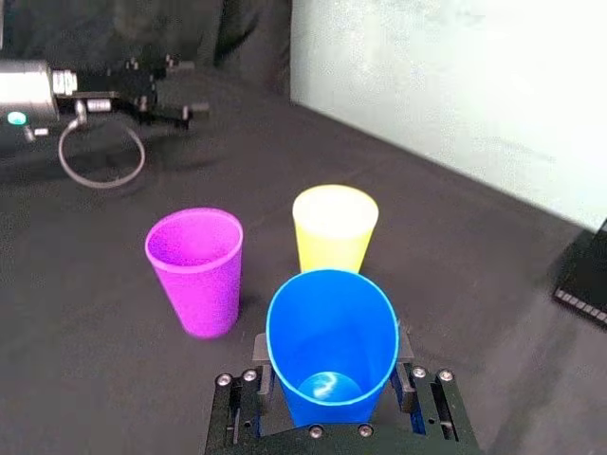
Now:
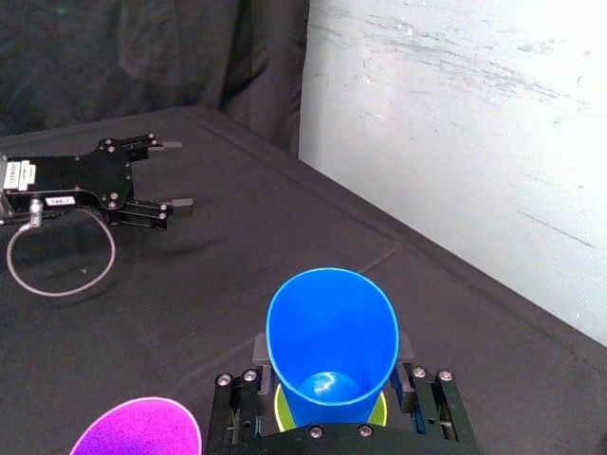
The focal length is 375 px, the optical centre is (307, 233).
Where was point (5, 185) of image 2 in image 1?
[54, 90]
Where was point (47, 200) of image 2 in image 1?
[89, 104]
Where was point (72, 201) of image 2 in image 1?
[108, 106]
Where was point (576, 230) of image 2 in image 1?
[541, 150]
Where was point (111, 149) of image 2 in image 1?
[135, 68]
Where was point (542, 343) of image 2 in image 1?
[503, 216]
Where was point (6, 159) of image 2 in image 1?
[51, 69]
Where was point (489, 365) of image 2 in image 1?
[460, 230]
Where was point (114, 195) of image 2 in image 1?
[144, 99]
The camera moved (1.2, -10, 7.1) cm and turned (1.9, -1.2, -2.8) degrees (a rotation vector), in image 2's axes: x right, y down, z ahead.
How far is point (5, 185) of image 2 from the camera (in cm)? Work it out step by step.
Match in image 1: (54, 90)
Lens distortion: small
Without the rotation = (54, 90) rotated by (-1.9, 1.2, 2.8) degrees = (75, 94)
Shift in y = 94 - 185 = -91 px
Pixels from centre = 94 - 233 = -139 px
Depth = (focal length * move down - pixels from centre * move ahead) / shift = (375 * (-10) - (-139) * 7.1) / (-91) = (-3750 - (-986.9)) / (-91) = -2763.1 / (-91) = 30.4 cm
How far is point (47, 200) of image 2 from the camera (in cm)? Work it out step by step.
Match in image 1: (89, 104)
Lens distortion: small
Without the rotation = (89, 104) rotated by (-1.9, 1.2, 2.8) degrees = (108, 109)
Shift in y = 109 - 200 = -91 px
Pixels from centre = 109 - 233 = -124 px
Depth = (focal length * move down - pixels from centre * move ahead) / shift = (375 * (-10) - (-124) * 7.1) / (-91) = (-3750 - (-880.4)) / (-91) = -2869.6 / (-91) = 31.5 cm
